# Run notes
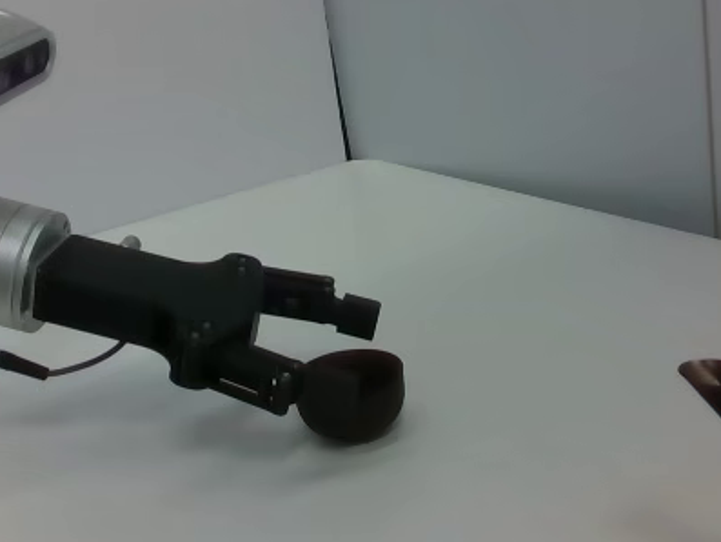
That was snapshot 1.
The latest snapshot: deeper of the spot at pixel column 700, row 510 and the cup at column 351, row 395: The cup at column 351, row 395
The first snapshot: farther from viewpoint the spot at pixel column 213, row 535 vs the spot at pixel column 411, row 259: The spot at pixel column 411, row 259
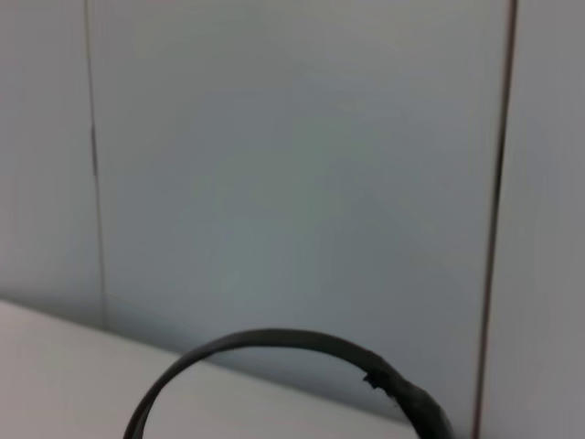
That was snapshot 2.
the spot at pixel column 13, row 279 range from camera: 65cm
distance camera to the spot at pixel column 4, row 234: 65cm
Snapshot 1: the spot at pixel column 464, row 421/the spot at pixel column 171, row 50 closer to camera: The spot at pixel column 464, row 421
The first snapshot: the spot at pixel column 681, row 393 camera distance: 50cm
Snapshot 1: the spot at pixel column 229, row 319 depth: 47cm
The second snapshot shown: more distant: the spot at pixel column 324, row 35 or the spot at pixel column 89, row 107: The spot at pixel column 89, row 107
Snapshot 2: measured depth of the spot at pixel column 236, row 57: 45cm
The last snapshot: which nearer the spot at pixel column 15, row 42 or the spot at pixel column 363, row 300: The spot at pixel column 363, row 300
